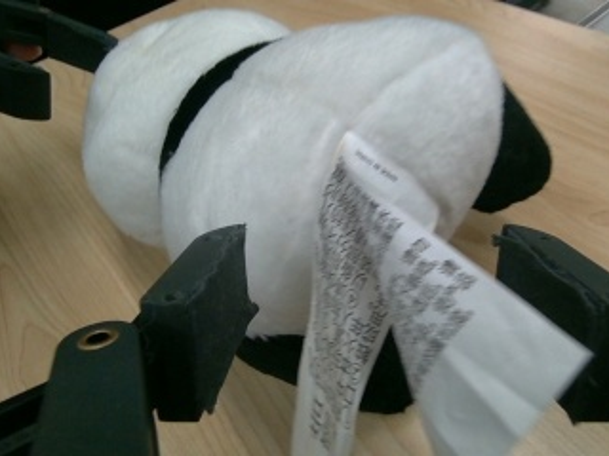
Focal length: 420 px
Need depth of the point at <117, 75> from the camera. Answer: 203 millimeters.
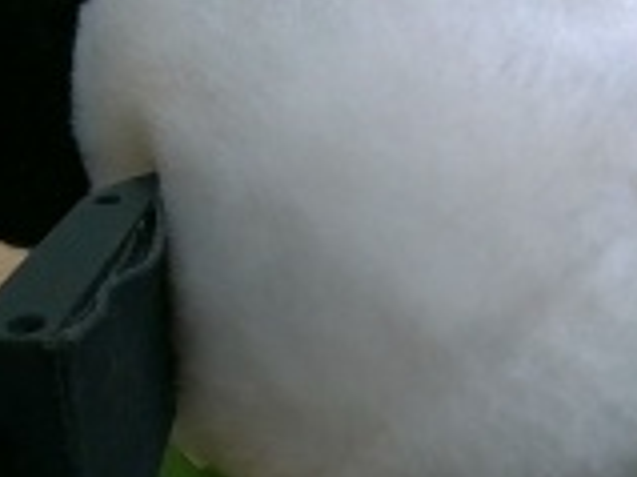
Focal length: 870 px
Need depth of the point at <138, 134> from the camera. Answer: 101 millimeters.
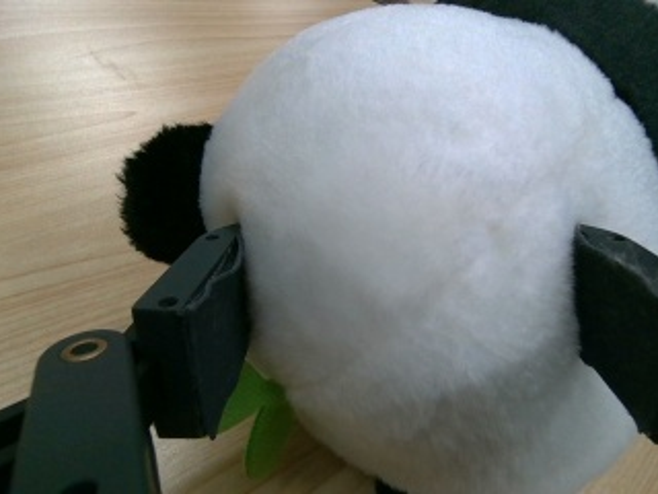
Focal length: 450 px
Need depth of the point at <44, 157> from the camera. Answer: 182 millimeters.
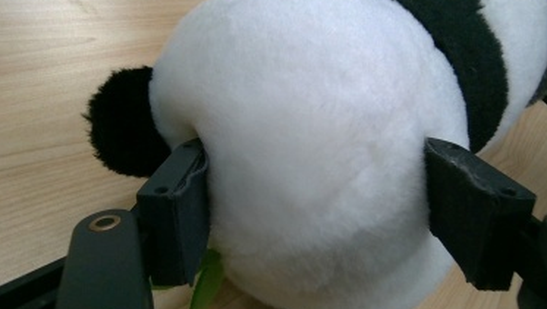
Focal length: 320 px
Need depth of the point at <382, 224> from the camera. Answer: 84 millimeters.
